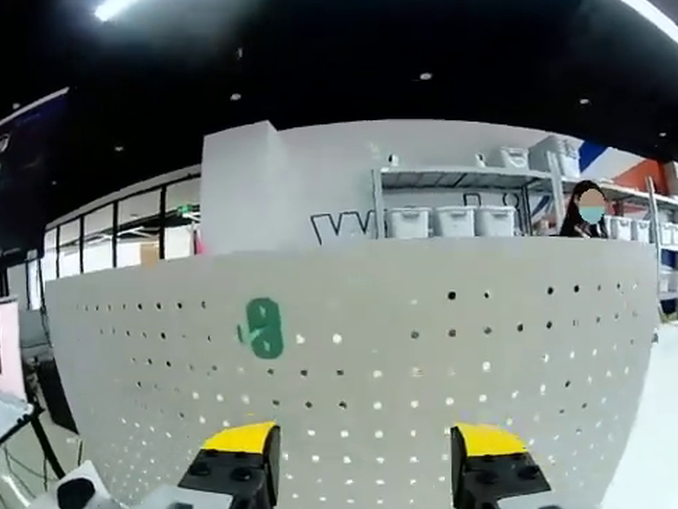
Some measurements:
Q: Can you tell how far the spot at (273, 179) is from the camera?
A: 2.739 meters
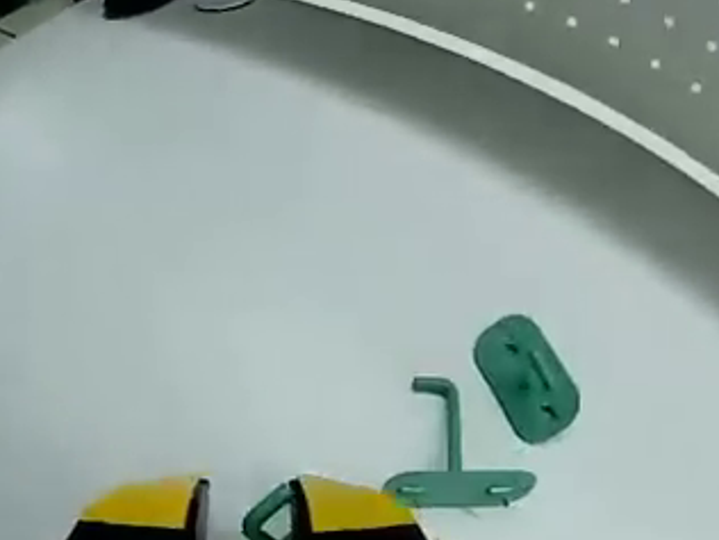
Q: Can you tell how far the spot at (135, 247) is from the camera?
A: 0.186 meters
